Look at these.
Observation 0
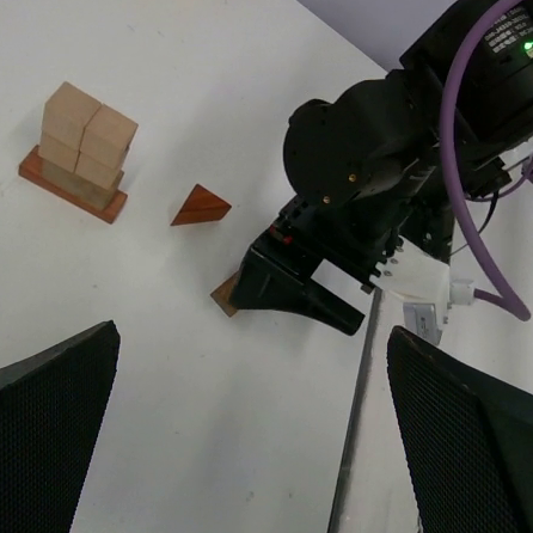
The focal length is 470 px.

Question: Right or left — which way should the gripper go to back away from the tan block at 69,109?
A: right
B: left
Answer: A

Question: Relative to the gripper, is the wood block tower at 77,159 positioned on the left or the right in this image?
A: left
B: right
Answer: A

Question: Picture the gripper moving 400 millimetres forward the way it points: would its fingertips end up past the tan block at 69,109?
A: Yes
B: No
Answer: A

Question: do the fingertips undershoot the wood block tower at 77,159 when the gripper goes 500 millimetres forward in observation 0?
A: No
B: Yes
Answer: A

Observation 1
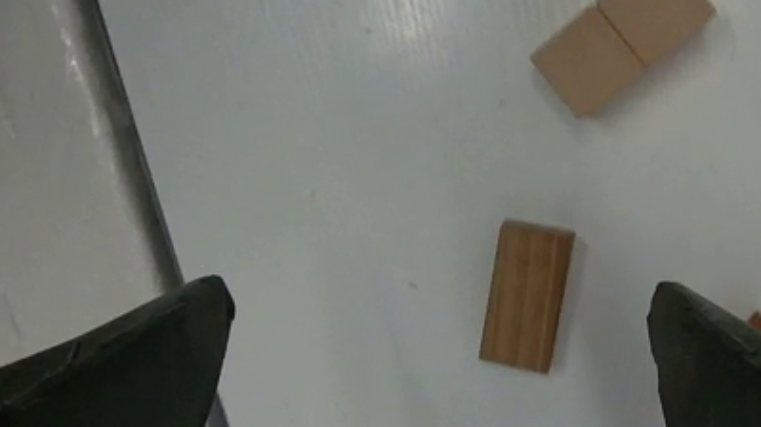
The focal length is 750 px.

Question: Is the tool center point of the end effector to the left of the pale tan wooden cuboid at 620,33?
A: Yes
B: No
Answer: A

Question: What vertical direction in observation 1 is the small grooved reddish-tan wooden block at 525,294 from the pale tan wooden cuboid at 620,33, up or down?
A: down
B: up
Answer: A

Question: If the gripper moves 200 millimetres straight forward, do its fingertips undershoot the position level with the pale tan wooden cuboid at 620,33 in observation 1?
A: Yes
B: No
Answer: B

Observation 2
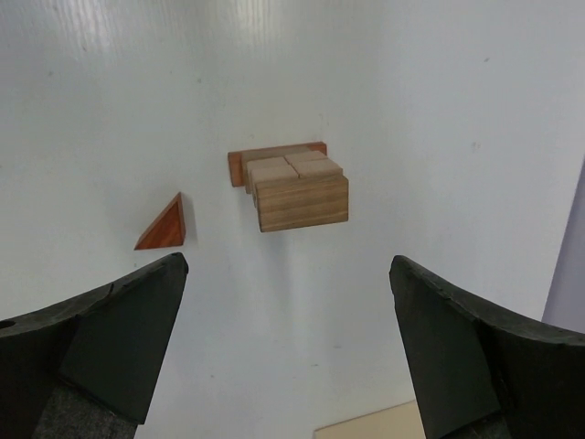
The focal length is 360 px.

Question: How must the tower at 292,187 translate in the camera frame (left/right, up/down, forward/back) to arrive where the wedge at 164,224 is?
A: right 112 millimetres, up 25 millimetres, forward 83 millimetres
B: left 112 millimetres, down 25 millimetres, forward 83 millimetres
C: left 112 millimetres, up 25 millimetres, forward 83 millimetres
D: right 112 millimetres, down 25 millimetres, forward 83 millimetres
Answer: B

